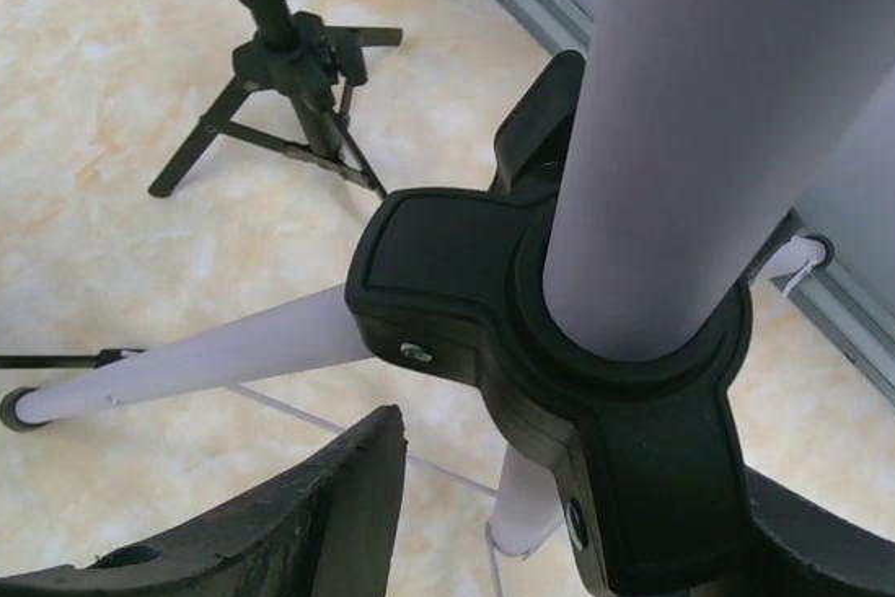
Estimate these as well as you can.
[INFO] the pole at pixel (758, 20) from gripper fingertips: 5 in
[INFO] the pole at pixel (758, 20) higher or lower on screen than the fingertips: higher
